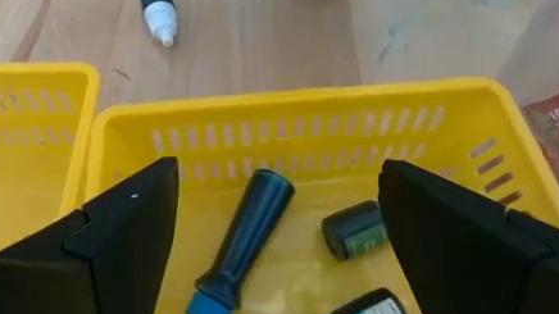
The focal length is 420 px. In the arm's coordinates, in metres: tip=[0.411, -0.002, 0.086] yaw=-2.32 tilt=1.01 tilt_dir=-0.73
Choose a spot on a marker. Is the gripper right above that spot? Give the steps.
Marker: at (241, 235)
Where the gripper would land: (267, 262)
Offset right in the image ≈ -0.010 m
Offset up in the image ≈ 0.008 m
Image right, in the arm's axes = (cos(yaw), sin(yaw)) = (cos(-2.32), sin(-2.32)) = (-0.681, -0.732)
Image up, in the arm's axes = (-sin(yaw), cos(yaw)) = (0.732, -0.681)
Move = offset right * image right + offset up * image up = -0.010 * (-0.681, -0.732) + 0.008 * (0.732, -0.681) = (0.013, 0.002) m
Target = tip + move = (0.411, -0.002) + (0.013, 0.002) = (0.424, 0.000) m
Distance to move = sqrt(0.013^2 + 0.002^2) = 0.013 m
Lined up (within 0.02 m)? 0.013 < 0.02, so yes
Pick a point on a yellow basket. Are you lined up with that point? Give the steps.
Yellow basket: at (132, 119)
Where the gripper would land: (267, 262)
Offset right in the image ≈ -0.049 m
Offset up in the image ≈ 0.035 m
Image right, in the arm's axes = (cos(yaw), sin(yaw)) = (cos(-2.32), sin(-2.32)) = (-0.681, -0.732)
Image up, in the arm's axes = (-sin(yaw), cos(yaw)) = (0.732, -0.681)
Move = offset right * image right + offset up * image up = -0.049 * (-0.681, -0.732) + 0.035 * (0.732, -0.681) = (0.059, 0.012) m
Target = tip + move = (0.411, -0.002) + (0.059, 0.012) = (0.470, 0.010) m
Distance to move = sqrt(0.059^2 + 0.012^2) = 0.060 m
Lined up (within 0.02 m)? 0.060 >= 0.02, so no
